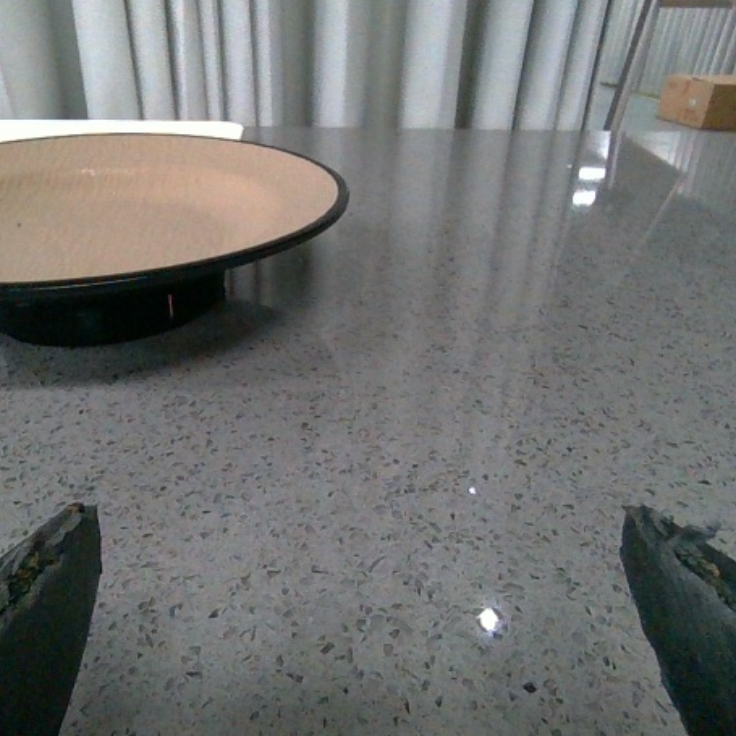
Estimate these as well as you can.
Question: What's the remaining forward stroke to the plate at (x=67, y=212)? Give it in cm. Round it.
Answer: 26 centimetres

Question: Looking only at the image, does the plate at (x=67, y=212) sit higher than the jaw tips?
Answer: yes

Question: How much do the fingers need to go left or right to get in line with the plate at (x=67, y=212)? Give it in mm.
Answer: left by 127 millimetres

